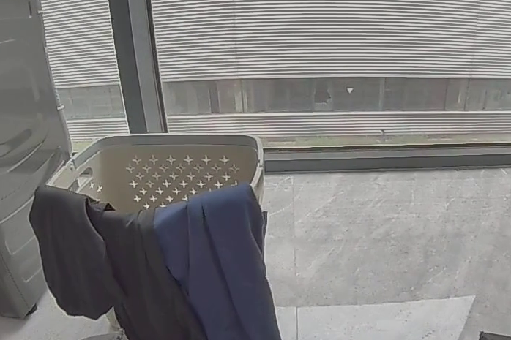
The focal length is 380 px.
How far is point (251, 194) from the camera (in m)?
0.56
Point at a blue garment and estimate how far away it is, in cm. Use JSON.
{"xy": [209, 235], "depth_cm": 54.5}
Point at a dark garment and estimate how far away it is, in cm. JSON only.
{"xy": [102, 258], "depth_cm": 54.8}
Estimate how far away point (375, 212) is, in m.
1.13
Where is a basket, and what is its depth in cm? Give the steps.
Pixel: (131, 172)
Edges: (54, 174), (263, 171)
Span in pixels = sqrt((263 - 54)^2 + (174 - 171)^2) = 209 px
Actual span: about 41.8 cm
Distance from the camera = focal length * actual span / span in pixels = 380 * 41.8 / 209 = 76.0 cm
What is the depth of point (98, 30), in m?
1.16
